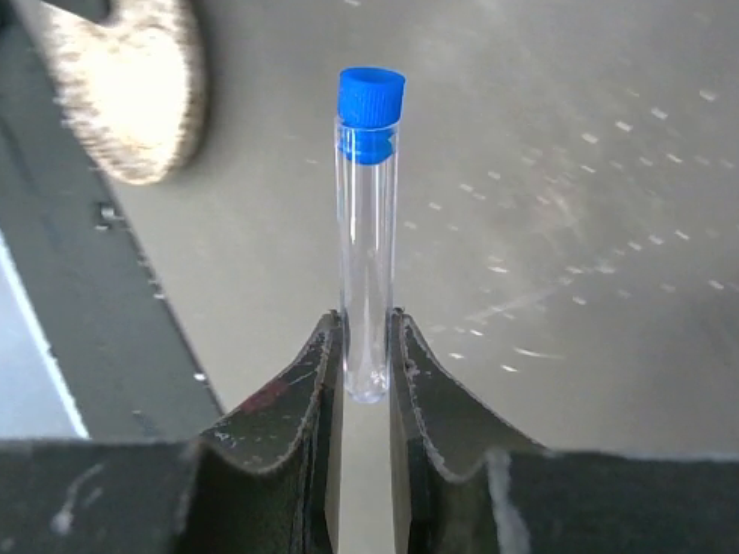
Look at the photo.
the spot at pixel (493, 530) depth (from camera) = 3.3 centimeters
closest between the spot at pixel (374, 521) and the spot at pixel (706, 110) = The spot at pixel (706, 110)
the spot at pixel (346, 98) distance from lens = 11.1 centimeters
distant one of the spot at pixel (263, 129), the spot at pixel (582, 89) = The spot at pixel (263, 129)
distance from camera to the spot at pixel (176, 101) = 31.4 centimeters
